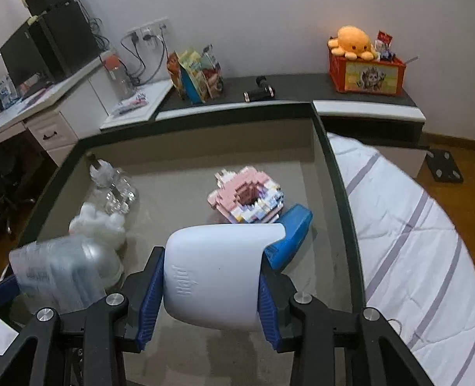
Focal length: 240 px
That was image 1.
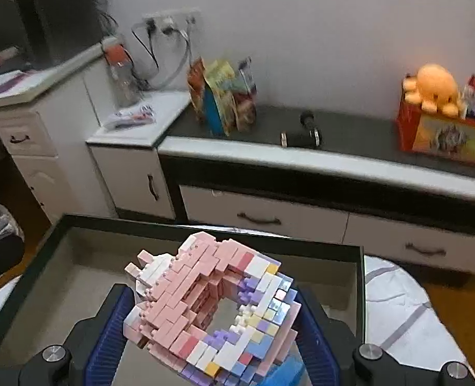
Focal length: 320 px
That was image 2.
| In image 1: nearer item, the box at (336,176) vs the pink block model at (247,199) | box |
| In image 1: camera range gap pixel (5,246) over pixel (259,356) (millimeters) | 1031 |
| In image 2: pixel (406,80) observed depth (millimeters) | 867 |
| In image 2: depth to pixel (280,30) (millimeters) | 1012 |
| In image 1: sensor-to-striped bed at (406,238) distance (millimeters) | 163 |
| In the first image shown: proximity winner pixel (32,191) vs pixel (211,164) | pixel (211,164) |
